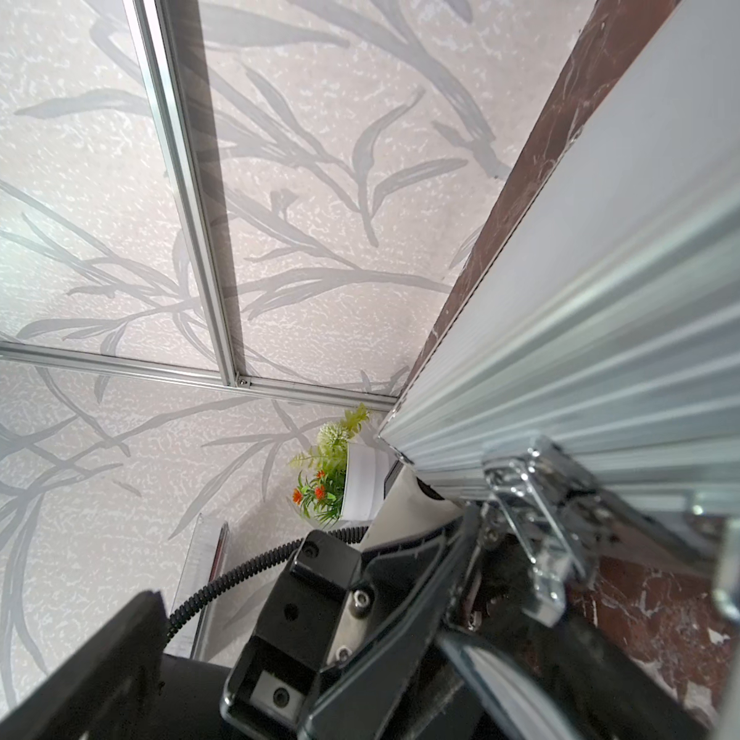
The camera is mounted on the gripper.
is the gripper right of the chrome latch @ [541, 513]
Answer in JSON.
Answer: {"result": false}
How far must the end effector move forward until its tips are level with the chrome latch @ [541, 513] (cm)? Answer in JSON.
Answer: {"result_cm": 0.7}
